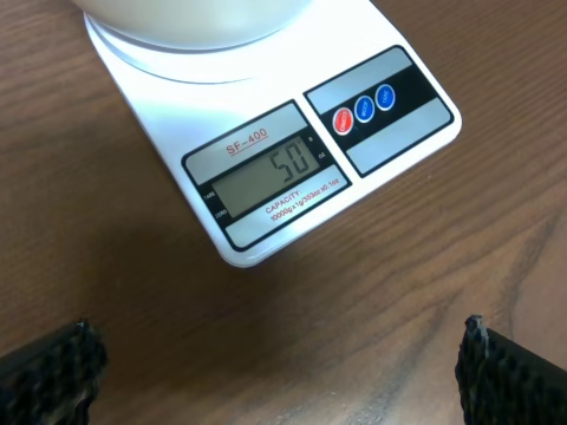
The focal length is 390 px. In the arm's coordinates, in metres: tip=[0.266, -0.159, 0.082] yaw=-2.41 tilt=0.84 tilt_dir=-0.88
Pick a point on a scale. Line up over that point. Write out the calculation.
Scale: at (256, 106)
Where the gripper would land: (271, 357)
Error right in the picture ≈ -0.011 m
Error up in the picture ≈ 0.120 m
Picture right, in the arm's axes = (cos(yaw), sin(yaw)) = (cos(-2.41), sin(-2.41)) = (-0.744, -0.668)
Picture up, in the arm's axes = (-sin(yaw), cos(yaw)) = (0.668, -0.744)
Move = error right · picture right + error up · picture up = -0.011 · (-0.744, -0.668) + 0.120 · (0.668, -0.744) = (0.088, -0.082) m
Target = tip + move = (0.266, -0.159) + (0.088, -0.082) = (0.354, -0.241) m
Distance to move = √(0.088² + (-0.082)²) = 0.120 m
Lined up before the move (within 0.02 m)? 0.120 ≥ 0.02, so no
